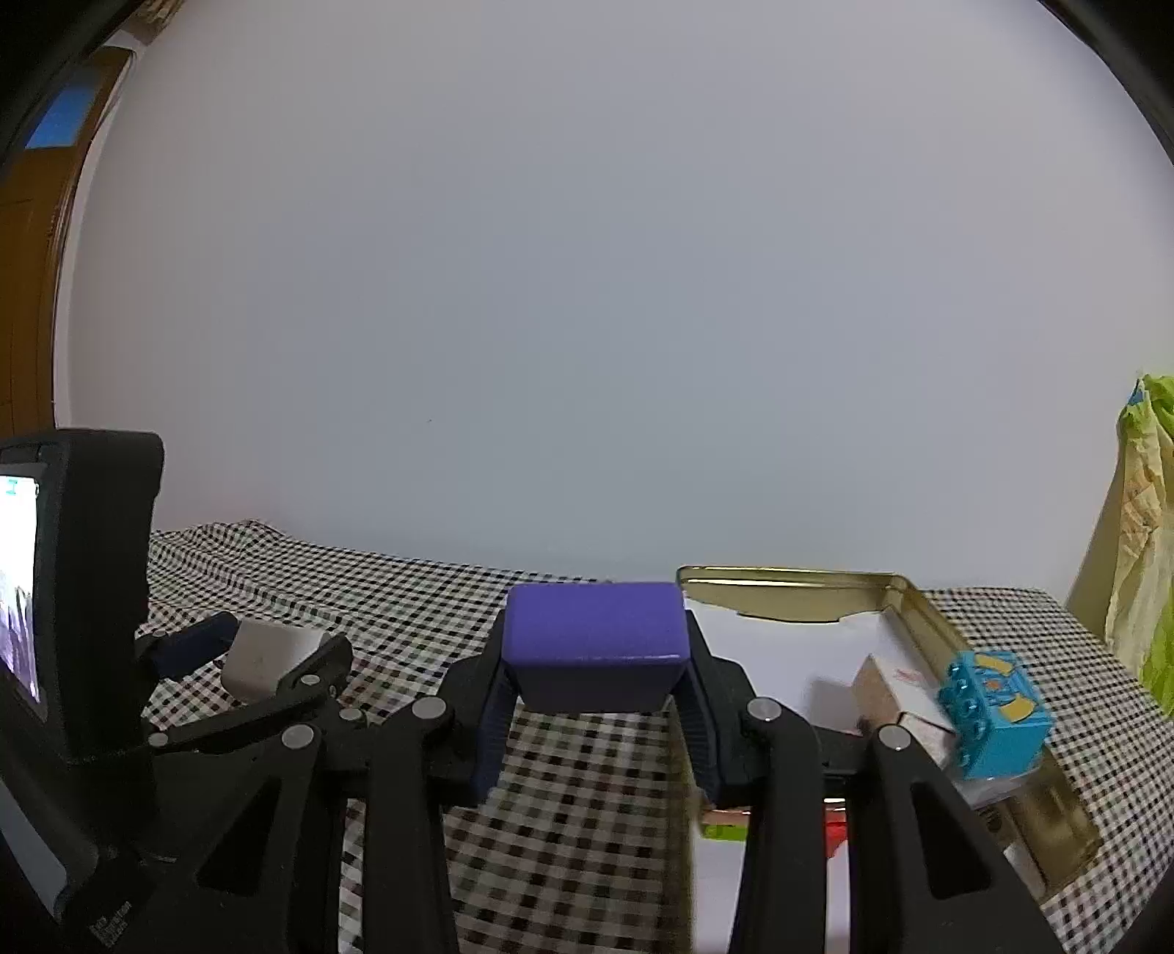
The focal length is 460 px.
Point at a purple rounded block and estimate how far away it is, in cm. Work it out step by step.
Pixel: (580, 647)
Opposite edges: (502, 649), (688, 647)
Apparent span = √((688 − 502)² + (649 − 647)²) = 186 px
Physical span ≈ 3.8 cm
Depth = focal length × physical span / apparent span = 460 × 3.8 / 186 = 9.4 cm
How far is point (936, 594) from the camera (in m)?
0.381
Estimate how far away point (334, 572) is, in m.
0.406
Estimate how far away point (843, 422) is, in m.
0.359
